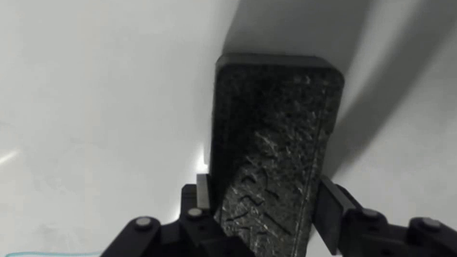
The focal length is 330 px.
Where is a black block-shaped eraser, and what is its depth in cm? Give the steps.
Location: (272, 119)
Edge pixels: (210, 155), (322, 165)
Size in pixels = sqrt((322 - 210)**2 + (165 - 155)**2) = 112 px
Actual size ~ 4.9 cm
Distance from the camera = focal length * actual size / size in pixels = 330 * 4.9 / 112 = 14.4 cm
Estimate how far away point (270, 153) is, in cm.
14.3
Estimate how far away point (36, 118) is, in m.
0.191
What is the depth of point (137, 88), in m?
0.174
